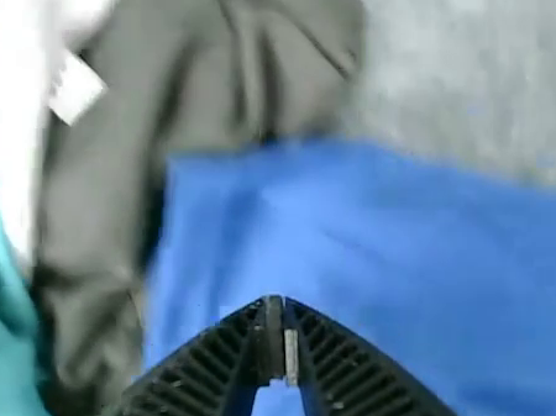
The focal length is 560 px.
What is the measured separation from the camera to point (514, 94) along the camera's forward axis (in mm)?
158

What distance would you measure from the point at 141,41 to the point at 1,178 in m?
0.046

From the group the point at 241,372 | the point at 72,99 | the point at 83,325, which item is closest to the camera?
the point at 241,372

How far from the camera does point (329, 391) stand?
95 millimetres

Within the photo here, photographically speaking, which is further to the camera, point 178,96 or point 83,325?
point 83,325

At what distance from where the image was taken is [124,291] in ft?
0.549

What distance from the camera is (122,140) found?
0.451 feet

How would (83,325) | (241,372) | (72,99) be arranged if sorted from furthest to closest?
(83,325) > (72,99) > (241,372)

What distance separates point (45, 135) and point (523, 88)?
0.419ft

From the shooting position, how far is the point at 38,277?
160 mm

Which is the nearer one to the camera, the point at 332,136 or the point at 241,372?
the point at 241,372

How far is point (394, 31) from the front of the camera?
0.153m

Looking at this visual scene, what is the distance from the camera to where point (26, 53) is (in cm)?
12.5

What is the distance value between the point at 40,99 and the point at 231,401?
0.080 m

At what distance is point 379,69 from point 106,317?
109mm

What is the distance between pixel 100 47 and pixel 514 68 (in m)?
0.109

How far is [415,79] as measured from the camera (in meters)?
0.157

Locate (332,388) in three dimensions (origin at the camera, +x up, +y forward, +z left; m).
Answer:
(-0.031, 0.096, -0.009)

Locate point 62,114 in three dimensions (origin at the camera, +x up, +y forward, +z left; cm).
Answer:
(2.3, 13.9, 5.2)

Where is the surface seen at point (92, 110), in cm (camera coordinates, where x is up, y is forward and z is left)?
(2.4, 13.9, 4.5)

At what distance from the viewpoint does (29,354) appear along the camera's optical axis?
0.154 meters

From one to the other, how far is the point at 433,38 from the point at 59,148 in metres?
0.102

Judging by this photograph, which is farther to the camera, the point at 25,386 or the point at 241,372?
the point at 25,386
